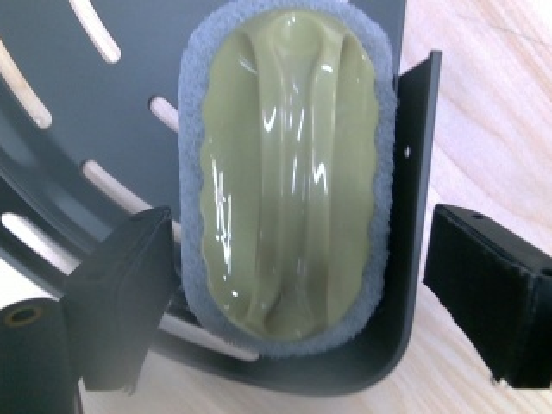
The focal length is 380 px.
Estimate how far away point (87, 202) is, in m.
0.16
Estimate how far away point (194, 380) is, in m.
0.18
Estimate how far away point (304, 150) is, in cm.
11.8
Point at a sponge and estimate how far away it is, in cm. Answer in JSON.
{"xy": [283, 228], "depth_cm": 12.2}
